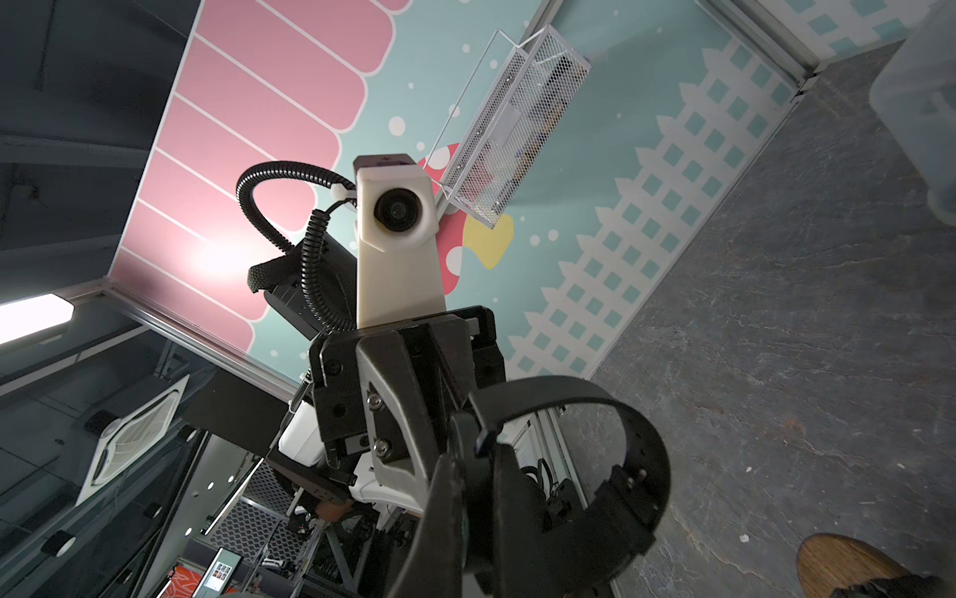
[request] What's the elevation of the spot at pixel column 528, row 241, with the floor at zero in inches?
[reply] 9.0 inches.
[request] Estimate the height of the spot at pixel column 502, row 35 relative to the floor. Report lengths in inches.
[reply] 18.1 inches.
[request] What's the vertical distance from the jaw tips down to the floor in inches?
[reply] 13.5 inches.
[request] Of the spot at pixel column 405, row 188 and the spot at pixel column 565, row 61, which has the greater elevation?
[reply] The spot at pixel column 405, row 188.
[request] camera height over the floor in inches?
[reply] 15.1 inches.
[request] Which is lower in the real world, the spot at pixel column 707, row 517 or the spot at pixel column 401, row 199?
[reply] The spot at pixel column 707, row 517.
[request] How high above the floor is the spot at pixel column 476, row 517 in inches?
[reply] 13.4 inches.
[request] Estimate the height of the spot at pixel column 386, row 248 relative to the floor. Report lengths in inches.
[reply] 15.8 inches.
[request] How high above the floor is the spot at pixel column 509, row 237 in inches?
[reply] 10.5 inches.
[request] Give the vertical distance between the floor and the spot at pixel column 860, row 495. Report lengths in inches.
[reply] 0.0 inches.
